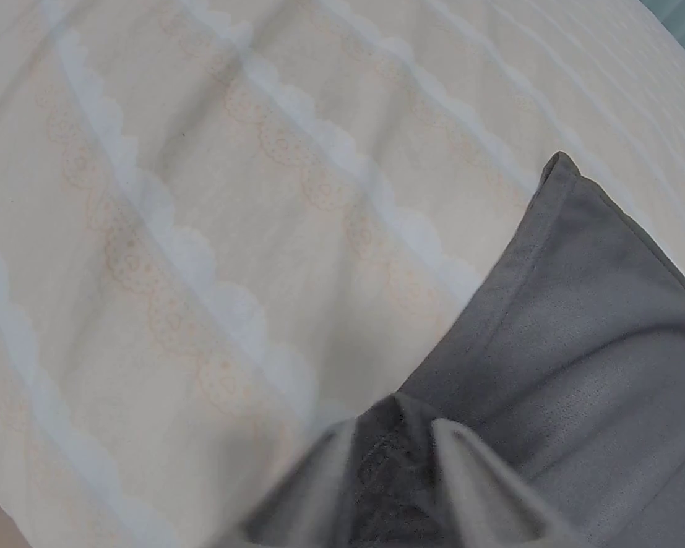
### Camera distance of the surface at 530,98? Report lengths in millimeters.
178

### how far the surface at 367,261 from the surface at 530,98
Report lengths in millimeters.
172

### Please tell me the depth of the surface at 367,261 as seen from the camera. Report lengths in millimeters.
127

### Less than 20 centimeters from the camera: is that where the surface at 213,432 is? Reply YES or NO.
YES

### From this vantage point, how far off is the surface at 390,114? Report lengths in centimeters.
14.9

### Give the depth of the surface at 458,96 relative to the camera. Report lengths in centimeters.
16.3

